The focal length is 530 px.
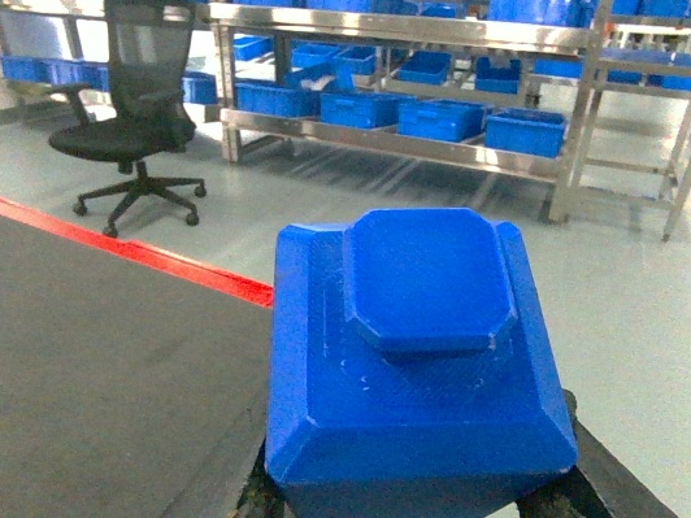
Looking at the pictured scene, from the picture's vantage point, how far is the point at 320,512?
0.077 m

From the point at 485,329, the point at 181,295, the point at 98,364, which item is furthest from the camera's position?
the point at 181,295

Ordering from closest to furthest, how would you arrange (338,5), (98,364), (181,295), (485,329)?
1. (485,329)
2. (98,364)
3. (181,295)
4. (338,5)

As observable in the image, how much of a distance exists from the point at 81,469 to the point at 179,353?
4.95 inches

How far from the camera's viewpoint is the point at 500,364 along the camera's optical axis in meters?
0.071

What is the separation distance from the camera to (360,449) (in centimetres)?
6.7

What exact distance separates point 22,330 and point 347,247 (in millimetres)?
498

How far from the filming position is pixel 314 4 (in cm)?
261.2

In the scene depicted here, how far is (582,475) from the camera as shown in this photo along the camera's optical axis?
0.218 feet

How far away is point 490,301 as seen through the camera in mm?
66

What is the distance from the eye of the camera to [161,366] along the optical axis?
1.419ft

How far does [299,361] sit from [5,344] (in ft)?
1.583

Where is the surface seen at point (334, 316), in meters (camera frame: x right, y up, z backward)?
(-0.002, -0.008, -0.076)

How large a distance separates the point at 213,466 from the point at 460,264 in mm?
44

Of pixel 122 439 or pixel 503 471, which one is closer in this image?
pixel 503 471

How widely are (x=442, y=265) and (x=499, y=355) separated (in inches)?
0.59

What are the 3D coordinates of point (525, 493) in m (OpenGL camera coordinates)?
(0.026, -0.035, -0.075)

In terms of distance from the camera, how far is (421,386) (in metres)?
0.068

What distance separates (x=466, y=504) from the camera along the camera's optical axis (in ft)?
0.255

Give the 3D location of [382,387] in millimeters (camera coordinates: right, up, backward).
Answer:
(5, -17, -68)

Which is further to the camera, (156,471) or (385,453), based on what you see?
(156,471)

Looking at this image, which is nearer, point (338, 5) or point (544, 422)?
point (544, 422)
